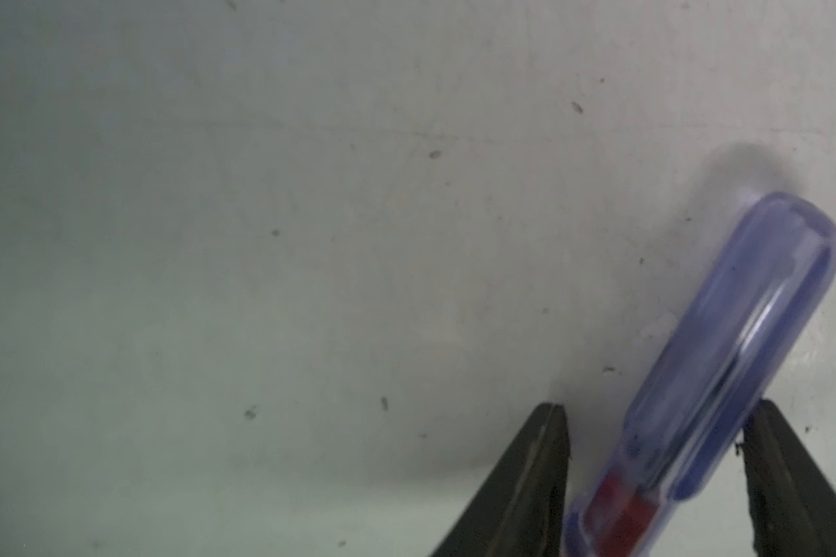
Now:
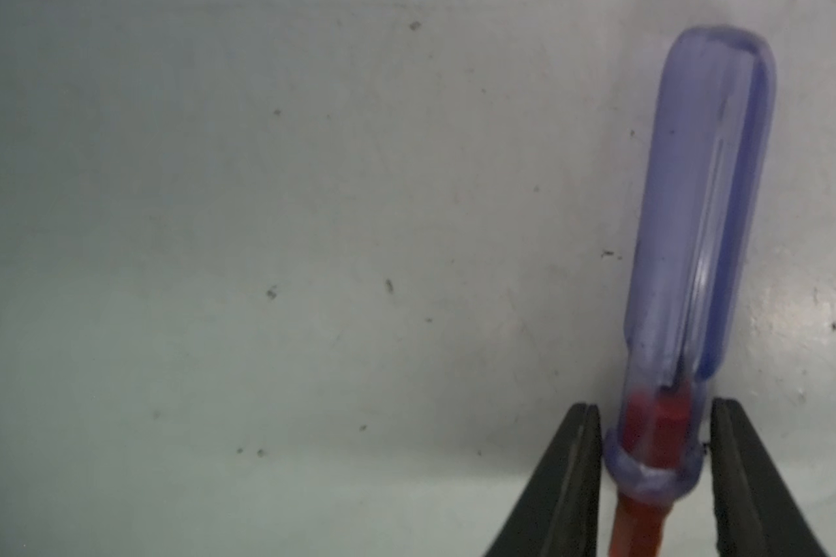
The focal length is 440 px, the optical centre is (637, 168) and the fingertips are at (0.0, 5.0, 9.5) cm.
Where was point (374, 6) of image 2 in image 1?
[393, 133]
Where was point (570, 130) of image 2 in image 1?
[583, 257]
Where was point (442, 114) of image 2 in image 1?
[455, 238]
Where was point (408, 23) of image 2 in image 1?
[428, 151]
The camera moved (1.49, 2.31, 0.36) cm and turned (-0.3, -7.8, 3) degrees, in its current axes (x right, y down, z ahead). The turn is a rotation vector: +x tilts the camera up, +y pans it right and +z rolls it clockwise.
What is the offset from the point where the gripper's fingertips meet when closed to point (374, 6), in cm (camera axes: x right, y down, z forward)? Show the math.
Same point in image 1: (393, 133)
Lens distortion: small
Corrected for the turn = (393, 133) rotated by (0.3, 7.8, -3) degrees = (465, 143)
Disparity in y = 143 - 6 = 137 px
Pixels from centre = 143 - 168 = -25 px
Depth = (focal length * move down - pixels from centre * move ahead) / disparity = (440 * 2.31 - (-25) * 0.36) / 137 = (1016.4 - (-9)) / 137 = 1025.4 / 137 = 7.5 cm
Right of the camera ~ -4.5 cm
Down from the camera ~ -2.6 cm
From the fingertips = (right, down, depth) - fingertips = (-4.5, -2.6, 7.5) - (0.0, 5.0, 9.5) = (-4.5, -7.6, -2.0) cm
If I closed now, would that point be between the fingertips? no
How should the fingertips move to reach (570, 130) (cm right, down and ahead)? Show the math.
Same point in image 1: (583, 257)
Lens distortion: small
Corrected for the turn = (583, 257) rotated by (0.3, 7.8, -3) degrees = (648, 255)
Disparity in y = 255 - 130 = 125 px
Pixels from centre = 255 - 168 = 87 px
Depth = (focal length * move down - pixels from centre * move ahead) / disparity = (440 * 2.31 - 87 * 0.36) / 125 = (1016.4 - 31.32) / 125 = 985.08 / 125 = 7.9 cm
Right of the camera = (x - centre x) * depth / focal length = (570 - 637) * 7.9 / 440 = -1.2 cm
Down from the camera = (y - centre y) * depth / focal length = (130 - 168) * 7.9 / 440 = -0.7 cm
From the fingertips = (right, down, depth) - fingertips = (-1.2, -0.7, 7.9) - (0.0, 5.0, 9.5) = (-1.2, -5.7, -1.6) cm
If I closed now, would that point be between the fingertips? no
